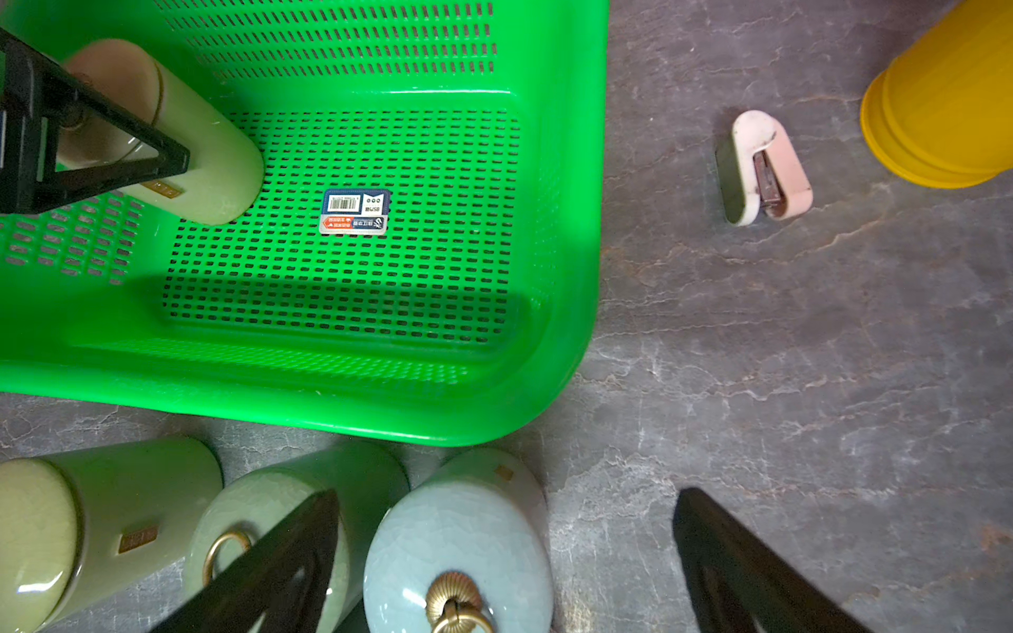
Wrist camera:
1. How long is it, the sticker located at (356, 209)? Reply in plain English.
My estimate is 0.055 metres.
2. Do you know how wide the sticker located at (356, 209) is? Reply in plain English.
0.034 metres wide.
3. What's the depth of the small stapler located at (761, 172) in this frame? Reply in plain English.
It's about 0.227 metres away.
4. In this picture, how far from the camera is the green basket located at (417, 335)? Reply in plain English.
About 0.258 metres from the camera.
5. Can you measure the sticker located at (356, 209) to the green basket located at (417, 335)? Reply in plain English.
My estimate is 0.105 metres.
